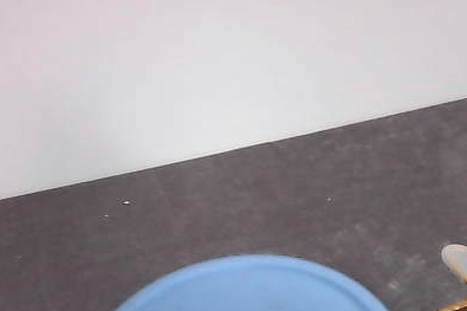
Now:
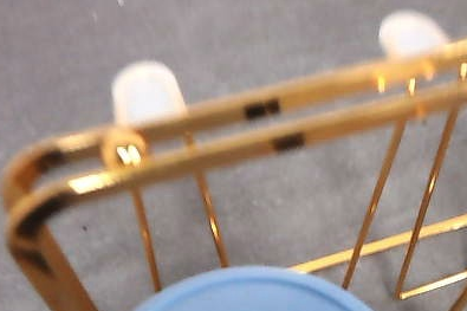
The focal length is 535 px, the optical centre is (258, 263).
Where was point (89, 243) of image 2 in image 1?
out of view
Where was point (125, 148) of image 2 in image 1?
moved
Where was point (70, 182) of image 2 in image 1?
moved
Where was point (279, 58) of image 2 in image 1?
[251, 251]
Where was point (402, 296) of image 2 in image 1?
out of view
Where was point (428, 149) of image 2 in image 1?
out of view
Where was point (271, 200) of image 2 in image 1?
out of view
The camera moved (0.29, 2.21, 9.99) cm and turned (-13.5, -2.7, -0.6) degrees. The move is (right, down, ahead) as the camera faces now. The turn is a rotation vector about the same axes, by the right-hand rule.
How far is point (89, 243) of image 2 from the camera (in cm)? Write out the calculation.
In image 1: out of view, so can't triangulate
Depth by eye ≈ 31.8 cm
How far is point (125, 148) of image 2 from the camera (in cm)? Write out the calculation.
In image 1: it moved, so can't triangulate
Depth by eye ≈ 12.0 cm
